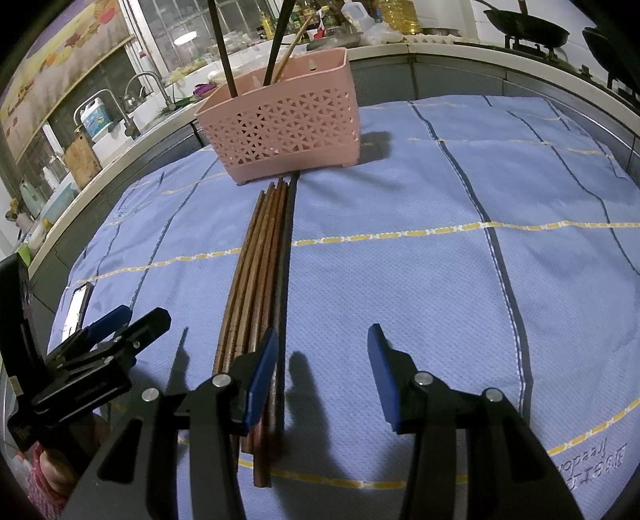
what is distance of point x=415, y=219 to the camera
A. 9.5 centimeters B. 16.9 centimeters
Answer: B
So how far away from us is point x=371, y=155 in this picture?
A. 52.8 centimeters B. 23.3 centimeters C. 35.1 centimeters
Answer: B
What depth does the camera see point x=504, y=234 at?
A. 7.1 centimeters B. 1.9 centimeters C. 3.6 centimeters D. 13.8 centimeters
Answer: D
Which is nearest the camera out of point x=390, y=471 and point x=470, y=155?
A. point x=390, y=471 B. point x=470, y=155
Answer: A
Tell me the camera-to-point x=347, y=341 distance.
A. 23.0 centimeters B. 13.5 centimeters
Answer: B
